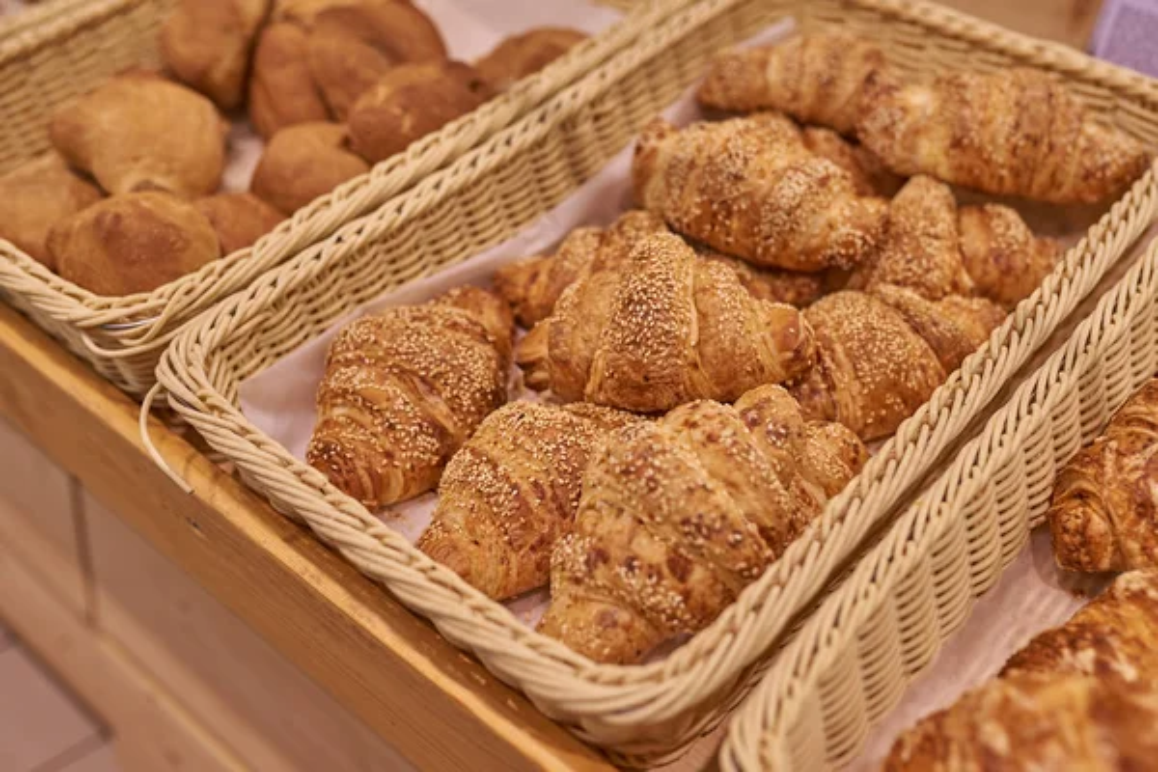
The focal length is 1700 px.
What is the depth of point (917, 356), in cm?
78.5
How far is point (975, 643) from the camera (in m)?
0.729
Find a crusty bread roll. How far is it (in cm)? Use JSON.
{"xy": [143, 136], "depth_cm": 95.6}
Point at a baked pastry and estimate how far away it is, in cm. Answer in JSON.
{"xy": [689, 518], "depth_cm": 67.6}
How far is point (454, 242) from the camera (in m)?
0.892
